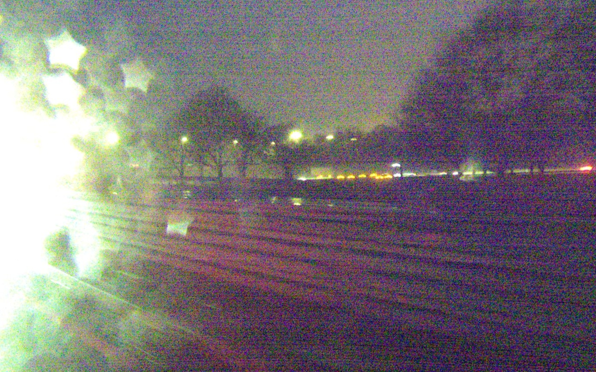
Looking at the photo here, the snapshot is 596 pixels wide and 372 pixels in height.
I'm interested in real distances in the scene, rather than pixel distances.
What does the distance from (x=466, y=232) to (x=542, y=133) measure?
31.1 metres

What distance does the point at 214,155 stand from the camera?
56.3m

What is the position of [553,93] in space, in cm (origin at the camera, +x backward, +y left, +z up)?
(-2243, -1247, 448)

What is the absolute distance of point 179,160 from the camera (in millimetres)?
55955

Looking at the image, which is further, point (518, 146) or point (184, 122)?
point (184, 122)

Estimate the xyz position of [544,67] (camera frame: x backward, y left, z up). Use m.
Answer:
(-23.72, -12.74, 6.01)

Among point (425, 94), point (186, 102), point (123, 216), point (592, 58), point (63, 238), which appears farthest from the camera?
point (186, 102)

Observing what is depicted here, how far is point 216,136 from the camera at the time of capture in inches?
2068

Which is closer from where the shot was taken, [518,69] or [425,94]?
[518,69]

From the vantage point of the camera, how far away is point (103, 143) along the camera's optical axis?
75.1m

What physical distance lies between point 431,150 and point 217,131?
34.1 m

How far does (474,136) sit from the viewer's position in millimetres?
30541

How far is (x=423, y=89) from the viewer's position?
94.7 feet

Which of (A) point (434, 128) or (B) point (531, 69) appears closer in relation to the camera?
(B) point (531, 69)

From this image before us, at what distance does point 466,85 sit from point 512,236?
24.3 meters

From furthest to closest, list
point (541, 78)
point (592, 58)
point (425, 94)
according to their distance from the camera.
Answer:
point (425, 94)
point (541, 78)
point (592, 58)

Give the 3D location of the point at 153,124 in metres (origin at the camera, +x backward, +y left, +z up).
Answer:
(-62.29, 21.17, 8.67)

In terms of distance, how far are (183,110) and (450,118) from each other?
122 feet

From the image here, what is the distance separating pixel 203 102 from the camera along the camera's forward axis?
55358 mm

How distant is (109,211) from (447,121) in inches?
1098

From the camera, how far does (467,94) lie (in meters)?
30.1

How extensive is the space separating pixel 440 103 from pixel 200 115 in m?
35.5

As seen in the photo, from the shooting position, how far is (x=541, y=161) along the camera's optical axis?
48.6 metres
